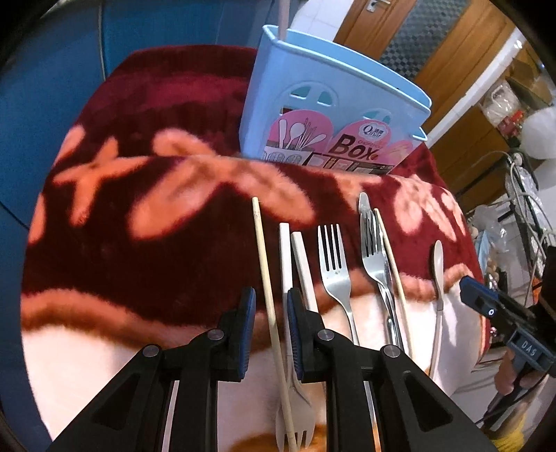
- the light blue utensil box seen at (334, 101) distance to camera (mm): 125
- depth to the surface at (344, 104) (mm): 127
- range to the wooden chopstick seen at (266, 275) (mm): 135
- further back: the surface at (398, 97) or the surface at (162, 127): surface at (162, 127)
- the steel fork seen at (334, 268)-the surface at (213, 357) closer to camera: surface at (213, 357)
